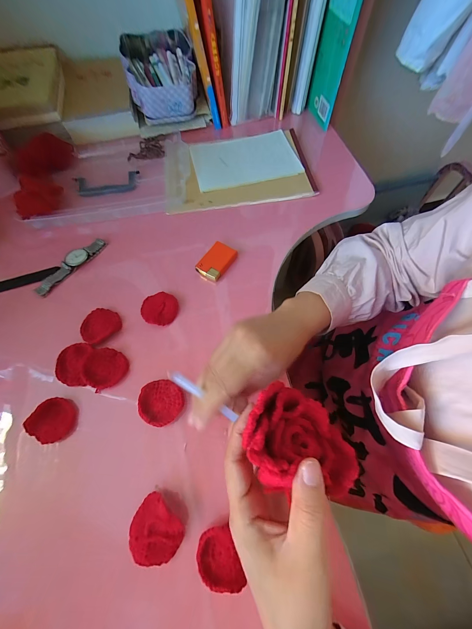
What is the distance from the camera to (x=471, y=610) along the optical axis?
70.3cm

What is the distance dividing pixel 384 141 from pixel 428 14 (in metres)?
0.524

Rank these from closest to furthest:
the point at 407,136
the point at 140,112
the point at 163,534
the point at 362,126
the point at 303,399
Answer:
the point at 303,399 < the point at 163,534 < the point at 140,112 < the point at 362,126 < the point at 407,136

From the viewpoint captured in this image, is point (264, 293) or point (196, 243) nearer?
point (196, 243)

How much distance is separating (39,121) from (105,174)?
0.492ft

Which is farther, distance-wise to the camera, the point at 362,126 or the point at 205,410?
the point at 362,126

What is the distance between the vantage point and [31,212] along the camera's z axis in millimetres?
395

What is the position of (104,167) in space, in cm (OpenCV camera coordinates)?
(-24.8, -27.7, 47.1)

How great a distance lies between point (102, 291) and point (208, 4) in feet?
2.299

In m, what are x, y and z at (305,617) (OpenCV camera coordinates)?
(0.041, 0.180, 0.148)

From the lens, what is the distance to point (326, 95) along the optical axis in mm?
464

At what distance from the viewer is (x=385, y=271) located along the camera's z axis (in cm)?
29.8

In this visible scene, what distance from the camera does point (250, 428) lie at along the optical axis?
0.168 metres

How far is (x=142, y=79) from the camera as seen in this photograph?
49.9cm

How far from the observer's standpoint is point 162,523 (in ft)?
0.744

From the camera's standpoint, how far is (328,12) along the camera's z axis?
0.388 metres

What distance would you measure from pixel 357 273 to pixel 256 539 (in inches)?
10.61

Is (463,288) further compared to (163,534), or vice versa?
(163,534)

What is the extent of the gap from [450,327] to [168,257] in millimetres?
761

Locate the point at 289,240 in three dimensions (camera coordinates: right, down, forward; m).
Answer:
(0.172, -0.236, 0.795)

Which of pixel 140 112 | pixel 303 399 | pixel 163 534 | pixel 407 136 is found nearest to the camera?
pixel 303 399

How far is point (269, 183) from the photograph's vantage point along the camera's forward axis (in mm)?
443

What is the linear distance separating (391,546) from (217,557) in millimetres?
1010
